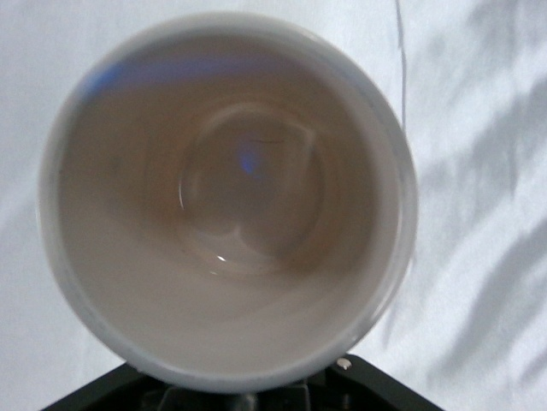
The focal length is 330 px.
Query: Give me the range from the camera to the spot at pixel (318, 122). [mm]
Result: 143 millimeters
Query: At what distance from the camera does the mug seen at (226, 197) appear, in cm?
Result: 17.1 centimeters
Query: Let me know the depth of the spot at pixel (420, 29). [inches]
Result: 8.8 inches
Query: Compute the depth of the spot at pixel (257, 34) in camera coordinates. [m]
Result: 0.197 meters
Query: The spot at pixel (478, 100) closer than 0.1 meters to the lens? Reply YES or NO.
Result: NO
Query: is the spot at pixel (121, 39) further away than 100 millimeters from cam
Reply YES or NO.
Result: YES
